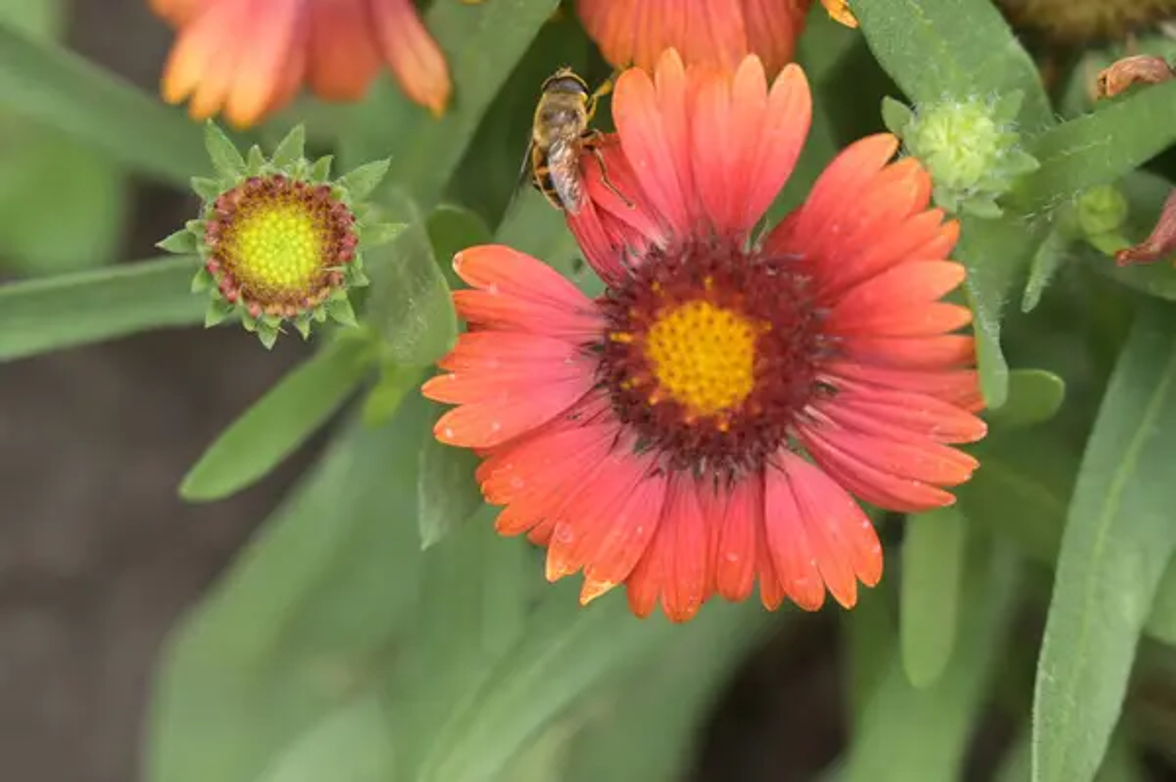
[INFO] the unopened bud with green bracts at 279,236 depth from viewpoint: 227mm
[INFO] viewer distance to the dark red ring on flower center at 771,353: 241mm
[INFO] depth reading for the green leaf at 279,422: 272mm
[INFO] the yellow flower center at 704,357 distance from viewpoint: 240mm
[INFO] breadth of the gaillardia flower at 718,357: 55mm
